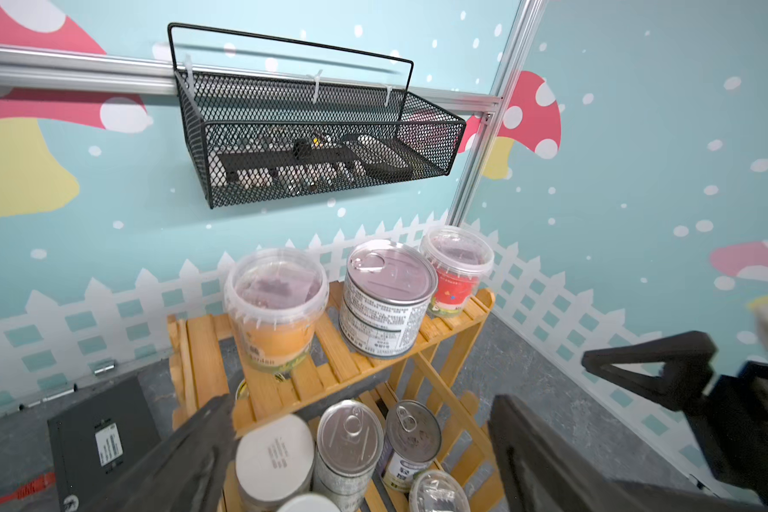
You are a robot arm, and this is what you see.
Operator: How far do I need to slide sideways to line up with the labelled tin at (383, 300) in cm? Use signs: + is right.
Robot: 1.8
Operator: In the approach direction, what's the distance between the fingertips and the orange tub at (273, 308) in cm?
Robot: 9.0
Operator: How far should I advance the hand so its fingertips are level with the labelled tin in cm?
Robot: 10.8
Operator: In the photo, does the orange tub appear to the left of the hand? Answer yes or no.
Robot: yes
